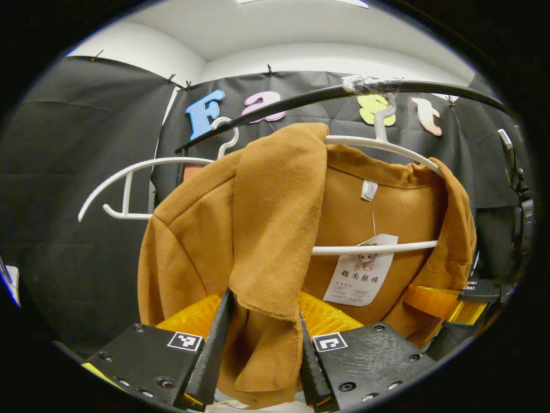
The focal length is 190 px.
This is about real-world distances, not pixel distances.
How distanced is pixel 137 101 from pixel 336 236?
3.527 feet

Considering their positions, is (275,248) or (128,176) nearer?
(275,248)

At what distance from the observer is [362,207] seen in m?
0.14

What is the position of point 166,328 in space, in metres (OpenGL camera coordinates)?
(-0.054, -0.071, -0.061)

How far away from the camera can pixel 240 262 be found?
0.348 ft

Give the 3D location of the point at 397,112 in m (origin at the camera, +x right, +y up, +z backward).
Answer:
(0.542, 0.470, -0.565)

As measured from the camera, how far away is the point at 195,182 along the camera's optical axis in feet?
0.38

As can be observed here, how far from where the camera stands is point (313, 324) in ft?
0.25

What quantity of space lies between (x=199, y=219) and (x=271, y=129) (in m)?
0.69

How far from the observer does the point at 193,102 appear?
2.573ft

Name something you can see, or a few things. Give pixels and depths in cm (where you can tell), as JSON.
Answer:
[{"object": "jacket", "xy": [195, 241], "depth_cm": 11.4}, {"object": "white hanger", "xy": [384, 146]}, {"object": "black rail", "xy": [412, 87]}]

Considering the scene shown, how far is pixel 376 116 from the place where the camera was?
0.12 meters

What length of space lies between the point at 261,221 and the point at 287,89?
863 millimetres

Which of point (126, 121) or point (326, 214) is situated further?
point (126, 121)

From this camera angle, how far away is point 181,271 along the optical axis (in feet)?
0.36

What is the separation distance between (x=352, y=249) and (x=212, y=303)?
0.354ft

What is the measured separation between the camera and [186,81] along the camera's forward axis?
2.651 ft
